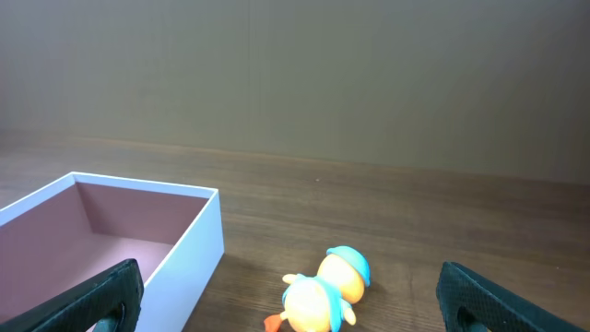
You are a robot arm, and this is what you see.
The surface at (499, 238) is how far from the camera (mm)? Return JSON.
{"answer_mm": 412}
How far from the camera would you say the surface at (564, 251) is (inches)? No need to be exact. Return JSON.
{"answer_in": 15}
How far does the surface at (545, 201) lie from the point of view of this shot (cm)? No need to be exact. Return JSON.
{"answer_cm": 50}
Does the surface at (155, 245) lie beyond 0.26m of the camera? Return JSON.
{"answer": true}
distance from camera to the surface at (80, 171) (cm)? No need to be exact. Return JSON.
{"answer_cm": 56}
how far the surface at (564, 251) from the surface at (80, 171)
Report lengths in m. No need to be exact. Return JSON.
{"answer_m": 0.79}
